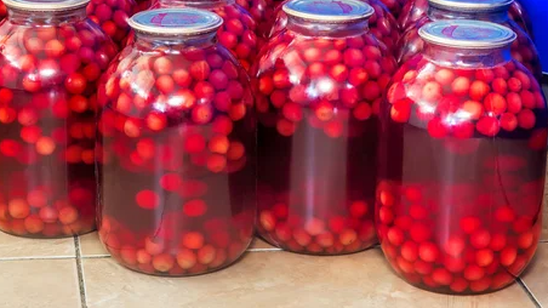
### please estimate depth for the glass jar at <461, 163>
Give it in centimetres. Round it. Spell it out.
one hundred fifty-nine centimetres

### please estimate depth for the jar neck at <466, 56>
Give it in centimetres. Round it. Spell it out.
one hundred sixty centimetres

### please estimate depth for the spot at pixel <41, 141>
Give it in centimetres. Round it. Spell it out.
one hundred seventy-two centimetres

### please estimate depth for the spot at pixel <460, 159>
Give it in centimetres. Round it. Spell it out.
one hundred fifty-nine centimetres

